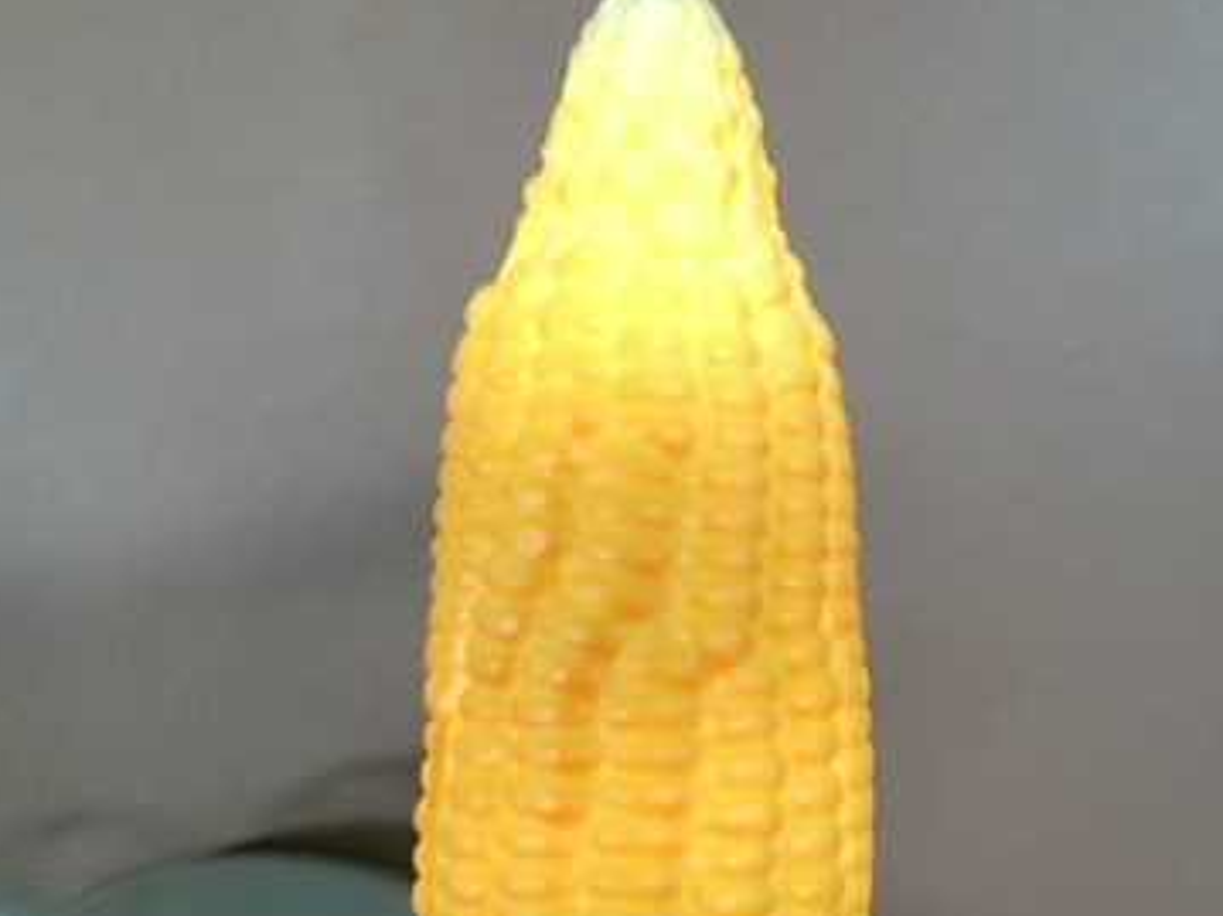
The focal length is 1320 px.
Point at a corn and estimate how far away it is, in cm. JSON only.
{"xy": [648, 699], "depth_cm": 11.8}
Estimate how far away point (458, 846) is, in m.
0.122
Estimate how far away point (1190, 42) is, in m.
0.352
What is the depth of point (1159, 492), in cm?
37.2
